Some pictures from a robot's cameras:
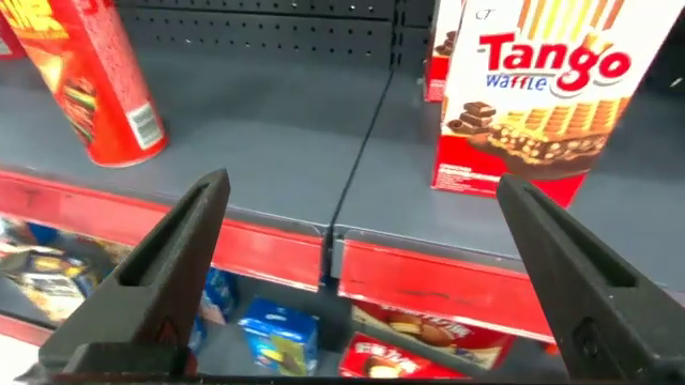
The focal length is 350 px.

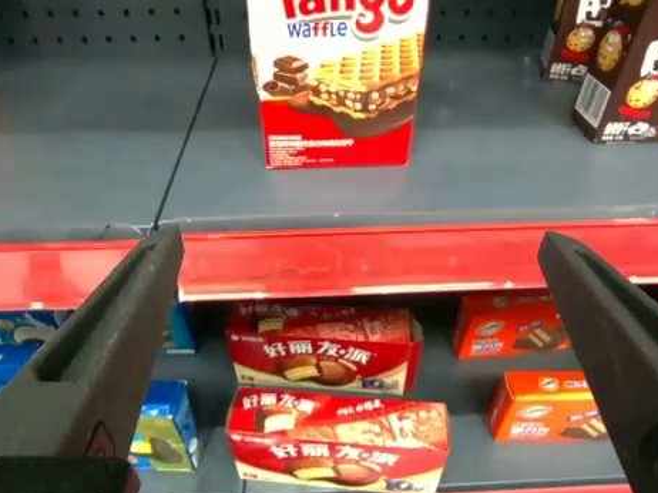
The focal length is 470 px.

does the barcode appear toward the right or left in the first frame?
left
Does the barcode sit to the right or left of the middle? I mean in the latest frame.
right
